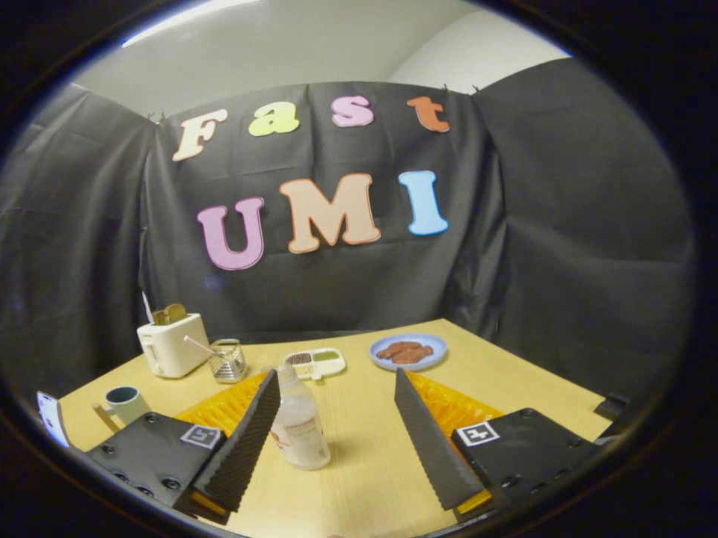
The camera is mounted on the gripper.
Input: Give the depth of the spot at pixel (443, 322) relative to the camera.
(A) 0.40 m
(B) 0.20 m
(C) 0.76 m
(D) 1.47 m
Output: (C) 0.76 m
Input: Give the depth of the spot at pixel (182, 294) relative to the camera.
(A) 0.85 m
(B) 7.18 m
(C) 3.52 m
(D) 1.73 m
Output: (A) 0.85 m
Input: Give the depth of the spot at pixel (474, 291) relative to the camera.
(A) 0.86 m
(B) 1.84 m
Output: (A) 0.86 m
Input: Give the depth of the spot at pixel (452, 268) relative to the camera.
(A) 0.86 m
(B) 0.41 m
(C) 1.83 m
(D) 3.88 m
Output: (A) 0.86 m
